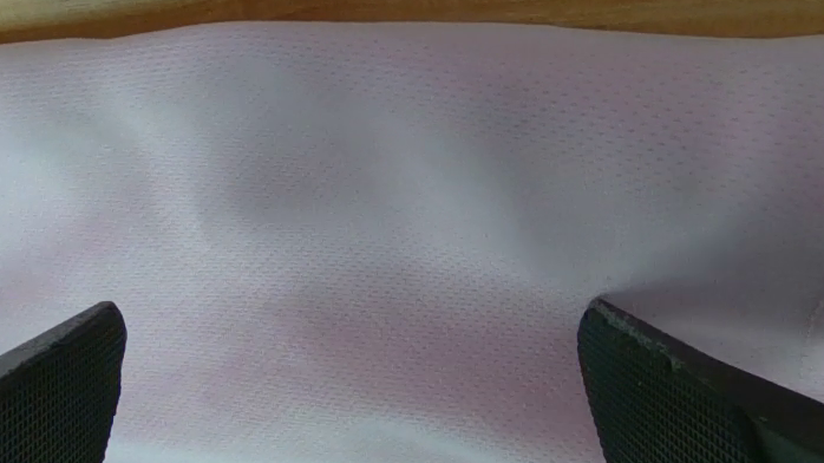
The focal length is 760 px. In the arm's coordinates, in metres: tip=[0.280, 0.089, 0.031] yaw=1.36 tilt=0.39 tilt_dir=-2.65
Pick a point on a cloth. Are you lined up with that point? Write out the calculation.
Cloth: pixel (350, 201)
Spot straight below the gripper: (380, 249)
Error right in the image ≈ -0.007 m
Error up in the image ≈ 0.012 m
Image right, in the arm's axes = (cos(yaw), sin(yaw)) = (cos(1.36), sin(1.36)) = (0.209, 0.978)
Image up, in the arm's axes = (-sin(yaw), cos(yaw)) = (-0.978, 0.209)
Move = error right * image right + error up * image up = -0.007 * (0.209, 0.978) + 0.012 * (-0.978, 0.209) = (-0.013, -0.004) m
Goal = tip + move = (0.280, 0.089) + (-0.013, -0.004) = (0.267, 0.085) m
Length of the move = sqrt((-0.013)^2 + (-0.004)^2) = 0.014 m
Lined up (within 0.02 m)? 0.014 < 0.02, so yes
